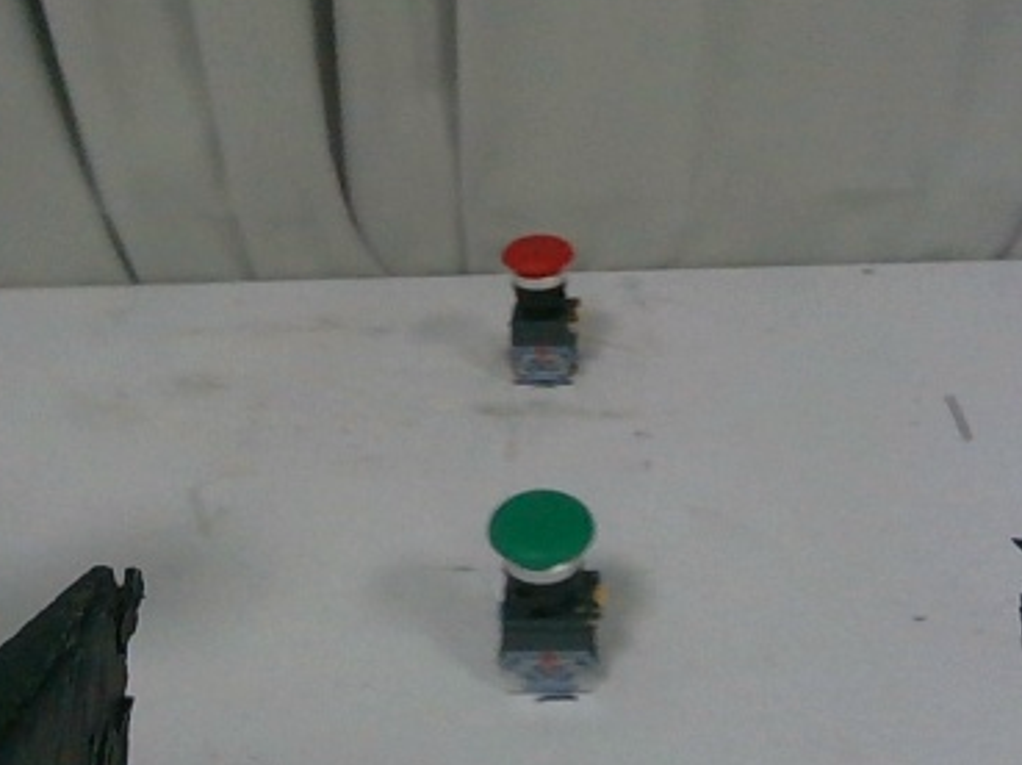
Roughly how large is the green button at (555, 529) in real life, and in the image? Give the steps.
Actual size ≈ 3.7 cm
Opposite edges: (491, 529), (594, 529)
Size in the image = 594 - 491 = 103 px
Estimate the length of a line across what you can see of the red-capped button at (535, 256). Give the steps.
Actual size ≈ 3.6 cm
Opposite edges: (502, 256), (571, 256)
Size in the image = 571 - 502 = 69 px
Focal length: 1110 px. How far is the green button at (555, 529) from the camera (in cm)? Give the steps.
Distance from the camera = focal length × actual size / size in the image = 1110 × 3.7 / 103 = 39.9 cm
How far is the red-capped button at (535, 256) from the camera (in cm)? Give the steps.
Distance from the camera = focal length × actual size / size in the image = 1110 × 3.6 / 69 = 57.9 cm
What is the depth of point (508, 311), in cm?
67.8
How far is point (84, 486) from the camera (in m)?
0.58
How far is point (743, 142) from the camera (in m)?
0.64
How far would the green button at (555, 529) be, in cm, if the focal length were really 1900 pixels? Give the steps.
Distance from the camera = focal length × actual size / size in the image = 1900 × 3.7 / 103 = 68.3 cm
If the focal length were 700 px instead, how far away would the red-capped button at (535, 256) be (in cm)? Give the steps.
Distance from the camera = focal length × actual size / size in the image = 700 × 3.6 / 69 = 36.5 cm
